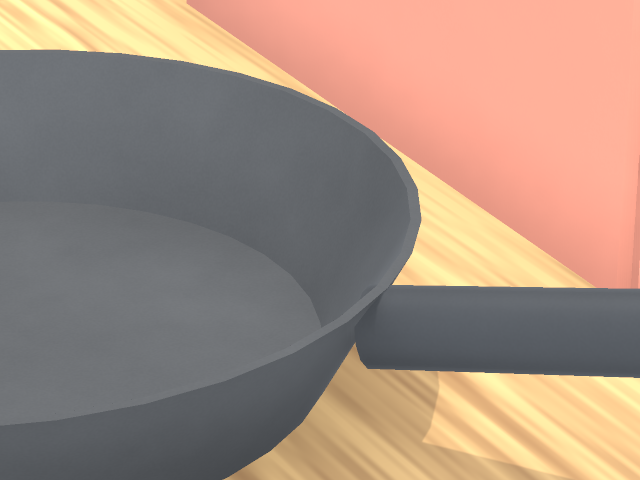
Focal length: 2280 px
Distance of the surface at (425, 271) relative to the surface at (562, 173)? [inches]
2.0
the camera and the surface at (562, 173) less than 60 inches apart? Answer yes or no.
Yes.
Compute the depth of the surface at (425, 271) in camera coordinates. [inches]
27.0
What is the true 3D distance from the surface at (69, 143) to the surface at (429, 333)? [inches]
7.8
Does the surface at (211, 398) lie beyond 50 inches of the camera? Answer yes or no.
No.
